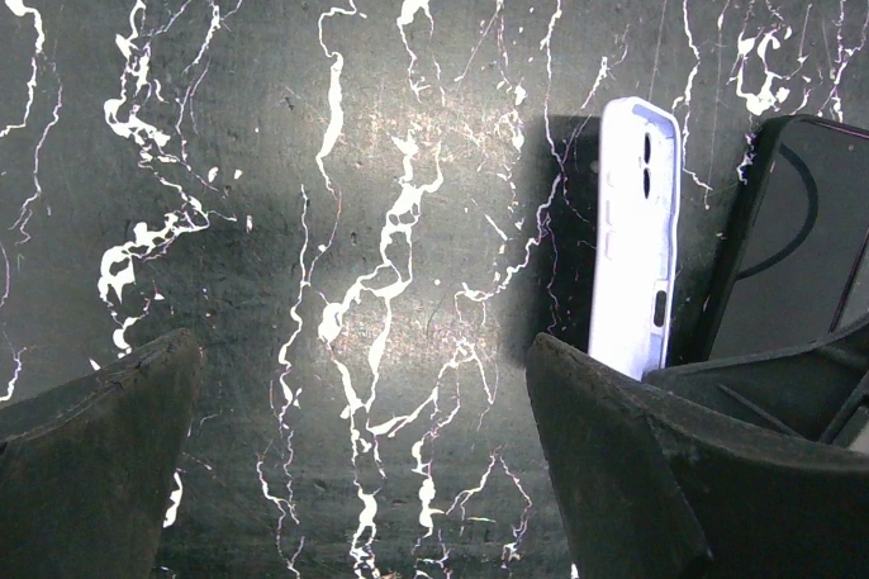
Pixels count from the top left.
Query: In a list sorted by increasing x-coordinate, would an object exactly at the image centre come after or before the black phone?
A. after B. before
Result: B
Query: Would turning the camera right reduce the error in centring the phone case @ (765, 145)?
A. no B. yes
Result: B
